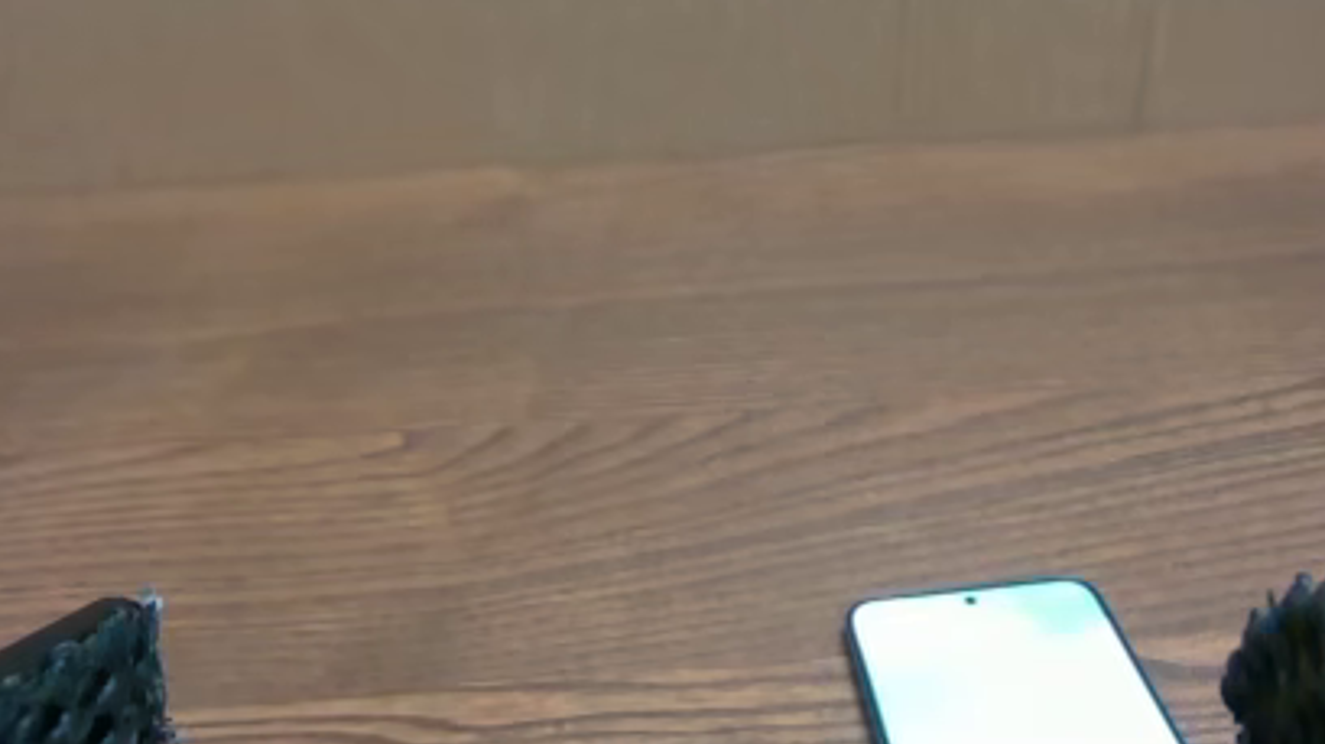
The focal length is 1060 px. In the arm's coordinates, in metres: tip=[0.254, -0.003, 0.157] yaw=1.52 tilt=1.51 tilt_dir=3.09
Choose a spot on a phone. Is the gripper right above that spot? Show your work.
Phone: at (1034, 719)
Going straight down, the gripper lands: below the picture
Error right in the picture ≈ 0.091 m
Error up in the picture ≈ 0.116 m
Picture right, in the arm's axes = (cos(yaw), sin(yaw)) = (cos(1.52), sin(1.52)) = (0.051, 0.999)
Picture up, in the arm's axes = (-sin(yaw), cos(yaw)) = (-0.999, 0.051)
Move = error right × picture right + error up × picture up = 0.091 × (0.051, 0.999) + 0.116 × (-0.999, 0.051) = (-0.111, 0.097) m
New position = tip + move = (0.254, -0.003) + (-0.111, 0.097) = (0.143, 0.094) m
Distance to move = √((-0.111)² + 0.097²) = 0.147 m
Lined up (within 0.02 m)? 0.147 ≥ 0.02, so no
